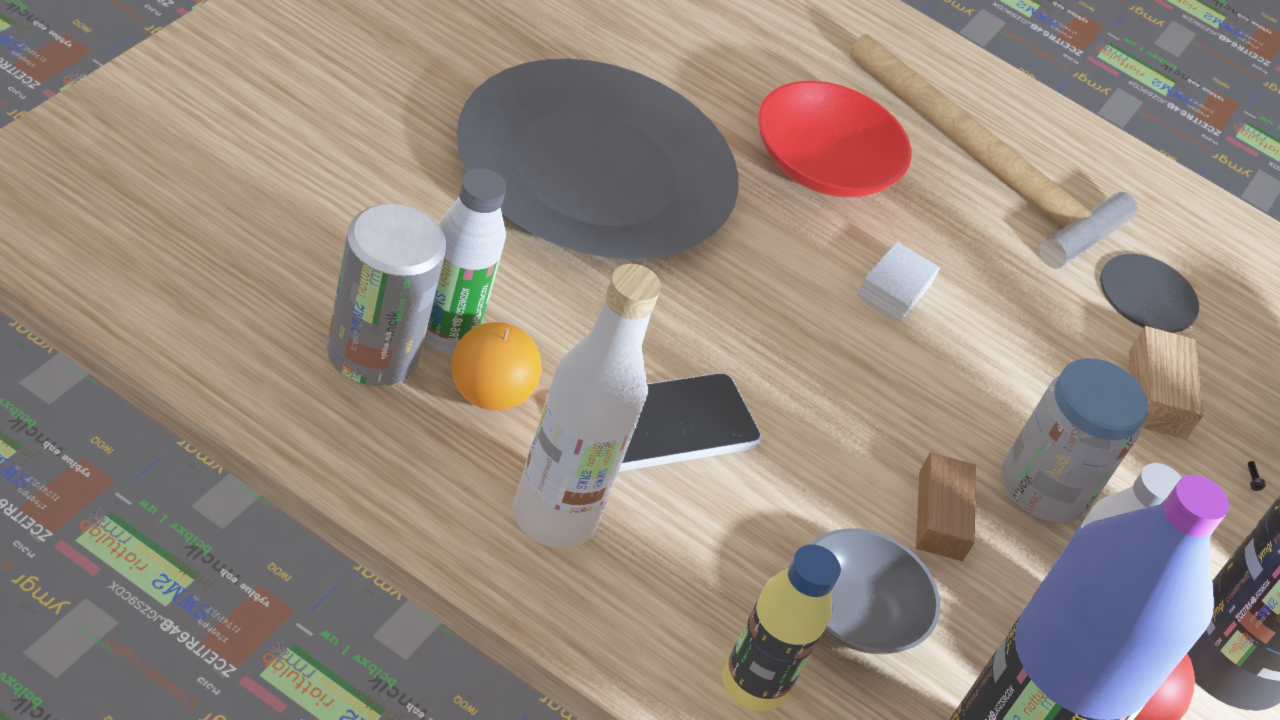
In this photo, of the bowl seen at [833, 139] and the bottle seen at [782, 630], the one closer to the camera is the bottle.
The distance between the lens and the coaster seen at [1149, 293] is 1.63m.
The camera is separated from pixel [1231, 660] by 1.33m.
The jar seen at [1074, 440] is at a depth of 1.36m.
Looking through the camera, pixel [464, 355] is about 1.34m away.
